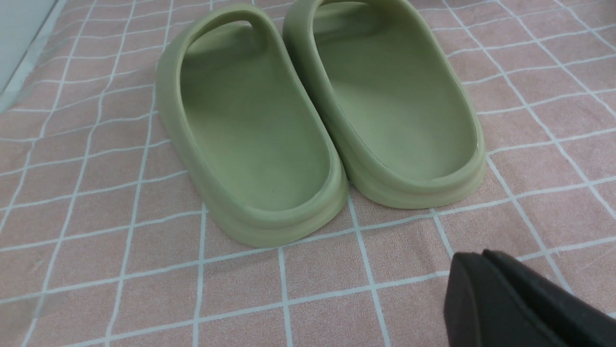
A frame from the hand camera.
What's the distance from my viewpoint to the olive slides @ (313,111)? 29.4 cm
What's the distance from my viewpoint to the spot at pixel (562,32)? 39.1 cm
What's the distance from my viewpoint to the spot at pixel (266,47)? 35.3 cm
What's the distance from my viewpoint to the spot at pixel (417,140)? 29.3 cm
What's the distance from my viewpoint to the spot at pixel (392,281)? 24.2 cm
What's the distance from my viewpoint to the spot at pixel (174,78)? 30.3 cm
